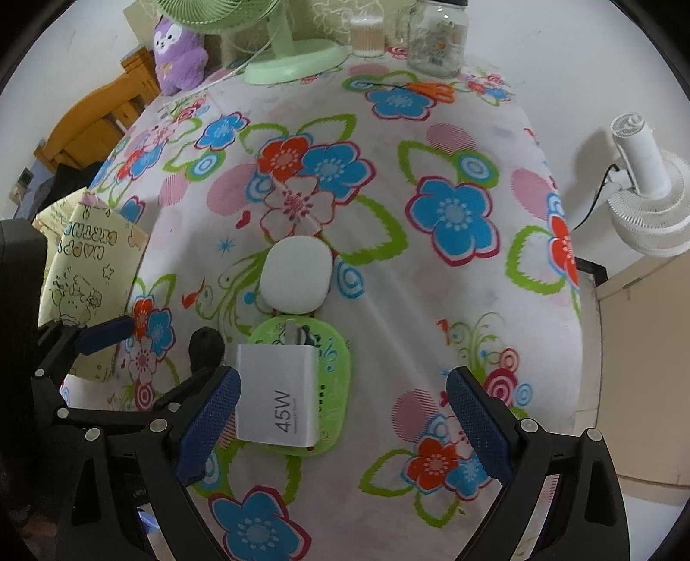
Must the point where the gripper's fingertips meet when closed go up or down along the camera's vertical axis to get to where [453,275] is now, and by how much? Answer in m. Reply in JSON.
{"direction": "up", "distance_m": 0.051}

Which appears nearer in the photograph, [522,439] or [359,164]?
[522,439]

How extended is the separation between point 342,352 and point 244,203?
0.155 m

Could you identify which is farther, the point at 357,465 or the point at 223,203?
the point at 223,203

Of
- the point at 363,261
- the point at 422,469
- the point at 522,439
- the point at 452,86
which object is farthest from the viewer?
the point at 452,86

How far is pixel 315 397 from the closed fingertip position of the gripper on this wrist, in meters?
0.028

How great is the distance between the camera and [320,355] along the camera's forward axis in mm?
163

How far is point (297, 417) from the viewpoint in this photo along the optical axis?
127 millimetres

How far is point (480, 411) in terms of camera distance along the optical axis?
0.261ft

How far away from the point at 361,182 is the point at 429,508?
0.844ft

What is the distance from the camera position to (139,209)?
238 millimetres

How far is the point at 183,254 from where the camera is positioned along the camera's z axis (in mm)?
207

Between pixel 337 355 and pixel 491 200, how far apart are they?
0.602ft

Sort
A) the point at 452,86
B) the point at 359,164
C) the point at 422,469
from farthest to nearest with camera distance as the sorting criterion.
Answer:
1. the point at 452,86
2. the point at 359,164
3. the point at 422,469

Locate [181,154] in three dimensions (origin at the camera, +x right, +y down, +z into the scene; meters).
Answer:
(-0.206, -0.180, 0.259)

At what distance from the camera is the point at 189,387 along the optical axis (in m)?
0.124

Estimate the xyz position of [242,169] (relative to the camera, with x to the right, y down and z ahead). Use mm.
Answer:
(-100, -126, 231)

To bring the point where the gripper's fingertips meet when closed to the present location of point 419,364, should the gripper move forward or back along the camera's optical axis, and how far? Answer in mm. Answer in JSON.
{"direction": "forward", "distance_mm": 33}

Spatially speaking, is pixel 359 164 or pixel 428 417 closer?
pixel 428 417

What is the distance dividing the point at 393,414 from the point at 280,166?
230 millimetres

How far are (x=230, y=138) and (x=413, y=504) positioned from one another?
1.283 feet

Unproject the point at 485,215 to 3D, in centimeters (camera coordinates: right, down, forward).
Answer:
(11.8, -6.6, 19.2)

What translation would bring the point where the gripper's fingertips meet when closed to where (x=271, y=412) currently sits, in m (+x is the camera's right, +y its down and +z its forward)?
(-0.040, 0.026, 0.000)

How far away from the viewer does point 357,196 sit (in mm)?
206

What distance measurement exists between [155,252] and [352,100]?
277mm

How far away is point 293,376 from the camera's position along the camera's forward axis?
0.442ft

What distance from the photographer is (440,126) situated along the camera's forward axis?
0.751 ft
